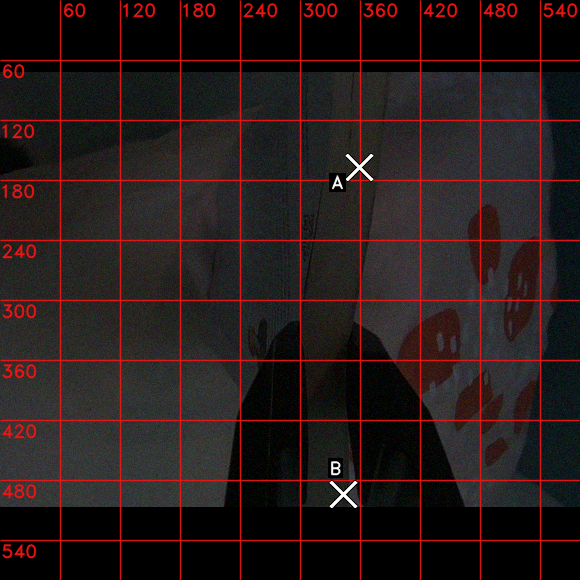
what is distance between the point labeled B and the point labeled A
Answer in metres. Roughly 0.087 m.
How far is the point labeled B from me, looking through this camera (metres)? 0.092 m, roughly.
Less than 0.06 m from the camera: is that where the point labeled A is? no
